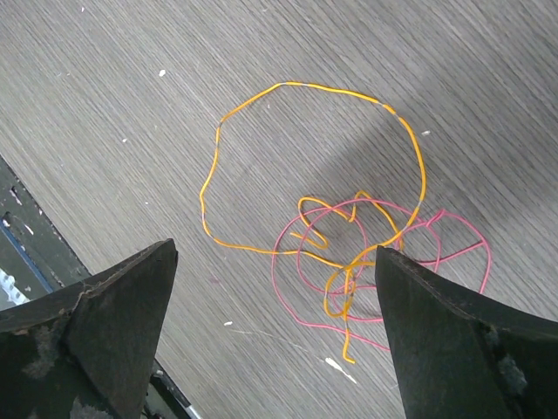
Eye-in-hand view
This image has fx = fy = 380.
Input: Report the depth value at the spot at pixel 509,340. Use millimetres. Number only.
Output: 63
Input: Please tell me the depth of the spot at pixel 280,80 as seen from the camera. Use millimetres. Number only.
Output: 222
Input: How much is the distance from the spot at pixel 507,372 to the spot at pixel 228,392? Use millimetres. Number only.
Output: 286
